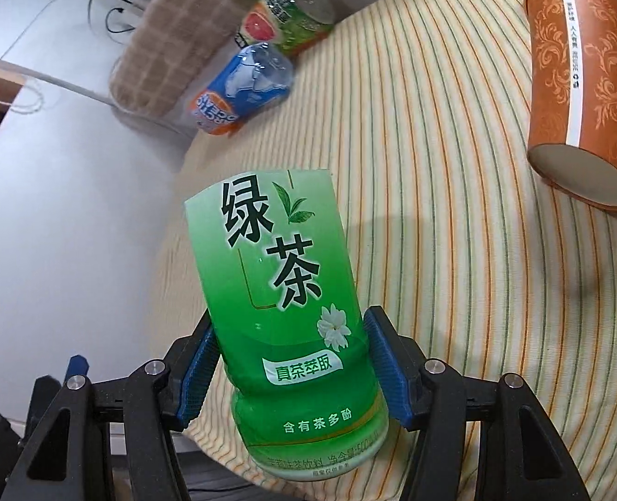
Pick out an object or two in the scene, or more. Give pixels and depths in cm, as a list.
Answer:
- green tea cup (281, 295): 9.8 cm

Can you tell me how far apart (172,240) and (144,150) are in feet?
0.746

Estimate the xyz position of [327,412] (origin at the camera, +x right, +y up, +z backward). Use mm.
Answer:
(7, -59, -92)

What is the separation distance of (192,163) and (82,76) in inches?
12.91

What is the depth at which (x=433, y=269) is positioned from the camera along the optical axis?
0.424ft

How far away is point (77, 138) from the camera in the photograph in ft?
1.169

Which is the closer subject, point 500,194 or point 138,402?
point 138,402

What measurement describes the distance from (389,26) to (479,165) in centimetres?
16.2

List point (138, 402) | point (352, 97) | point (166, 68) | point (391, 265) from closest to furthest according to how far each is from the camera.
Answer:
point (138, 402) < point (391, 265) < point (352, 97) < point (166, 68)

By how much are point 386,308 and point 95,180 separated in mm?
504

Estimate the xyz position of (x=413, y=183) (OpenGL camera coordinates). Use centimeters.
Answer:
(5.8, 3.6, -14.7)

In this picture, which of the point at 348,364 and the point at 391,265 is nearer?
the point at 348,364

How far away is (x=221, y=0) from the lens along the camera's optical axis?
231 millimetres

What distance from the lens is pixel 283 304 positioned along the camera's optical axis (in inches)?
3.84

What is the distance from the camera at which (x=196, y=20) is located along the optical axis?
0.257 meters

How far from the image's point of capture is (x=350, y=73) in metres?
0.202

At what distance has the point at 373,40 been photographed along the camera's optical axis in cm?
19.2

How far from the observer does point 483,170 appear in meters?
0.119
